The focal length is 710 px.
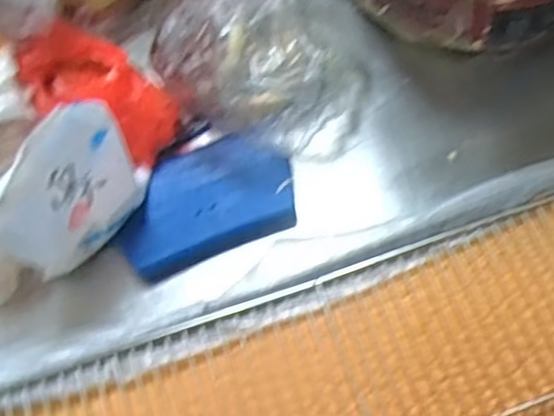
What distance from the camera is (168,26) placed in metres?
0.574

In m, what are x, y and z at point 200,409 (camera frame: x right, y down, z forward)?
(-0.052, 0.138, 0.493)

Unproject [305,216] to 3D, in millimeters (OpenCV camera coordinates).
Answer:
(24, 7, 594)

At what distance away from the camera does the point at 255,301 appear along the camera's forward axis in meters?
0.516

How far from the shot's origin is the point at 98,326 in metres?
0.549

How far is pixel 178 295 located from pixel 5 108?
0.627ft

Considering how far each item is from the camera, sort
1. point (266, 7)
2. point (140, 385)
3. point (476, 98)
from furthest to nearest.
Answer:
point (476, 98)
point (266, 7)
point (140, 385)

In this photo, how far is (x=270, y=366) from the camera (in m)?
0.504

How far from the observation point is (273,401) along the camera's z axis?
49.6 centimetres

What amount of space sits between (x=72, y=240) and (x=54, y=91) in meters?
0.123

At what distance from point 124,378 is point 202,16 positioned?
277 mm

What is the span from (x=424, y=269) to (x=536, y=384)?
109mm

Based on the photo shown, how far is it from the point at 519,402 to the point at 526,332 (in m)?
0.050

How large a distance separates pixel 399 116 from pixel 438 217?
0.122 meters

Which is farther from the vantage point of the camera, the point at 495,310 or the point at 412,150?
the point at 412,150

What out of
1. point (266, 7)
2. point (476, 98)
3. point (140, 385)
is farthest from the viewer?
point (476, 98)

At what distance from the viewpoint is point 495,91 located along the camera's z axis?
2.049ft

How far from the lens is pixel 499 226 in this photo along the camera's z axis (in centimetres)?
52.4

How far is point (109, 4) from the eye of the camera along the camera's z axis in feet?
2.063

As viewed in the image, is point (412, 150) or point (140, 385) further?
point (412, 150)

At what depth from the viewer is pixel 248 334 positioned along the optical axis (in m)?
0.508

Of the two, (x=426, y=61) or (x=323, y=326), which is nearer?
(x=323, y=326)

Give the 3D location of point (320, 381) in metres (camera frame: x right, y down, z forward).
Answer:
(0.031, 0.121, 0.500)
